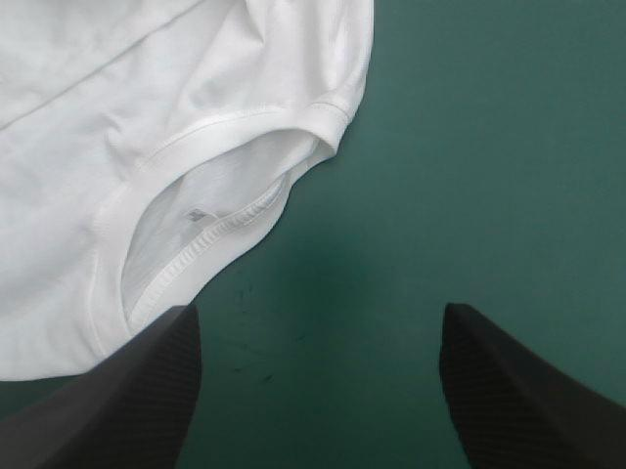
How far would my fingertips travel in a straight line to get to the neckline at (210, 210)?
192 mm
